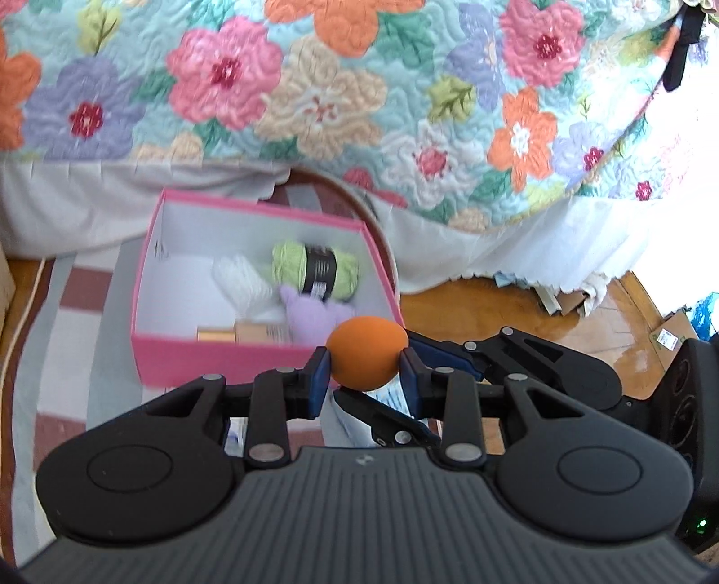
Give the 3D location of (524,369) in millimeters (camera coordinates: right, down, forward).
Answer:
(89, 50, 164)

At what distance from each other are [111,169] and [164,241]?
0.413ft

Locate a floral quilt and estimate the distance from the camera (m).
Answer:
(360, 90), 0.343 m

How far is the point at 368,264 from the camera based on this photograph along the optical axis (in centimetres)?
45.5

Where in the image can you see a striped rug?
(72, 288)

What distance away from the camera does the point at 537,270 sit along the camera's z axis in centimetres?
67.9

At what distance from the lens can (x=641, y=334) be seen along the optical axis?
1320mm

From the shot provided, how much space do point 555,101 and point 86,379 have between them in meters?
0.748

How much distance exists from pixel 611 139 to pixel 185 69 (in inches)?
26.11

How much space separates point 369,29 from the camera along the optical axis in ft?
0.935

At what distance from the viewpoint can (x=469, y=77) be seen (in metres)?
0.330

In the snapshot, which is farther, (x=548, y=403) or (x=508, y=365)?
(x=508, y=365)

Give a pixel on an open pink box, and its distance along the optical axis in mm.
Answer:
[216,360], 278 mm

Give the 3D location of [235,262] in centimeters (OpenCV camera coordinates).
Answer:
(-17.1, -2.1, 43.1)

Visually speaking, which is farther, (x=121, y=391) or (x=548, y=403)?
(x=121, y=391)

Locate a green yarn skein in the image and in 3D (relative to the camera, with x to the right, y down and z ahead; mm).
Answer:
[315,270], at (-61, -10, 433)

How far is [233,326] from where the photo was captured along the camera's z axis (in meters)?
0.368

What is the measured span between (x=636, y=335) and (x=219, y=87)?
1.878 metres

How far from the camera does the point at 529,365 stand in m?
0.168

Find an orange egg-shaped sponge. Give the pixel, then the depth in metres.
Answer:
[366, 354], 0.145 metres

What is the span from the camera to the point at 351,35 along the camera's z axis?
0.946ft
